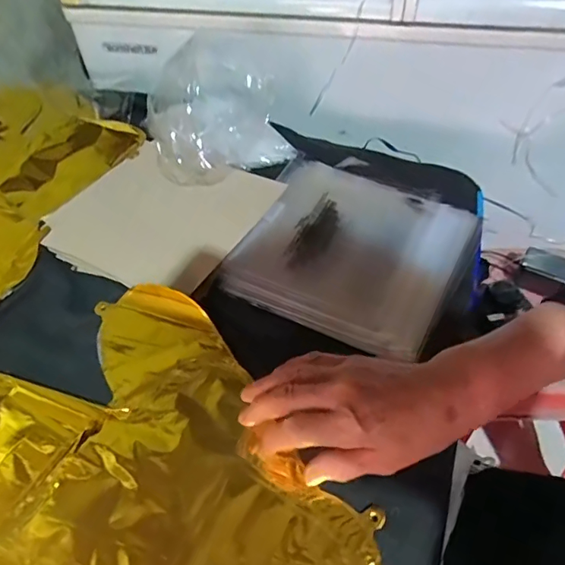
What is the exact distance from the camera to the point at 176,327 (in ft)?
1.511

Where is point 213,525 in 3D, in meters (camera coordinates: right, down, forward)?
(-0.054, 0.189, 0.373)

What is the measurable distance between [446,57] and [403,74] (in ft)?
0.222

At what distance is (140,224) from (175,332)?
0.533ft

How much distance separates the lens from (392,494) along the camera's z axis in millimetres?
373

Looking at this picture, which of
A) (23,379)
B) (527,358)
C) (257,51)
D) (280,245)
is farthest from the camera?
(257,51)

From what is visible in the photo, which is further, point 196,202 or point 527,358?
point 196,202

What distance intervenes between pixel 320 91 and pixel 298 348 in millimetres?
491

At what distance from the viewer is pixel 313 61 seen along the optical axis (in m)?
0.733

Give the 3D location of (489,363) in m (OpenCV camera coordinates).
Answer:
(0.150, 0.058, 0.346)

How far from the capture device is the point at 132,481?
1.311ft

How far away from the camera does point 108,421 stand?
1.395ft

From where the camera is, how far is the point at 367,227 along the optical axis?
54.1 centimetres

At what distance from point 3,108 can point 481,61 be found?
2.207ft

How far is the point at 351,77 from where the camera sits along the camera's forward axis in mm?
742

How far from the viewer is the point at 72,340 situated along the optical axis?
1.539ft

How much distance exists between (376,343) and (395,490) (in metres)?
0.126

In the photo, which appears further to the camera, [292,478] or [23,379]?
[23,379]

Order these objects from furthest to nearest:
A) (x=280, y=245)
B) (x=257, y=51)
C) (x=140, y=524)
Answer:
(x=257, y=51), (x=280, y=245), (x=140, y=524)

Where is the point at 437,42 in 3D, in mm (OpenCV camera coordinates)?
(218, -336, 671)

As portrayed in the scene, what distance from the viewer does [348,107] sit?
79.6 cm

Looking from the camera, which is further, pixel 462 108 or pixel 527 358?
pixel 462 108

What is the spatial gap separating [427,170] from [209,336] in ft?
1.167
